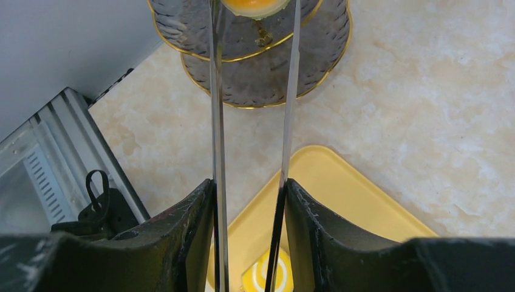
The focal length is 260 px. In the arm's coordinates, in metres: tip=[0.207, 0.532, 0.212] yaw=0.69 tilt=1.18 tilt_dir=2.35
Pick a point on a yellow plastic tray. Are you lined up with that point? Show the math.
Yellow plastic tray: at (338, 187)
Spot straight below the gripper: (285, 209)
Offset right in the picture ≈ 0.066 m
Offset up in the picture ≈ 0.026 m
Picture right, in the arm's axes = (cos(yaw), sin(yaw)) = (cos(0.69), sin(0.69)) = (0.771, 0.637)
Picture up, in the arm's axes = (-sin(yaw), cos(yaw)) = (-0.637, 0.771)
Move = offset right * picture right + offset up * picture up = 0.066 * (0.771, 0.637) + 0.026 * (-0.637, 0.771) = (0.034, 0.062) m
New position = tip + move = (0.207, 0.532) + (0.034, 0.062) = (0.241, 0.594) m
Length of the move = sqrt(0.034^2 + 0.062^2) = 0.071 m
Lined up (within 0.02 m)? 0.071 >= 0.02, so no
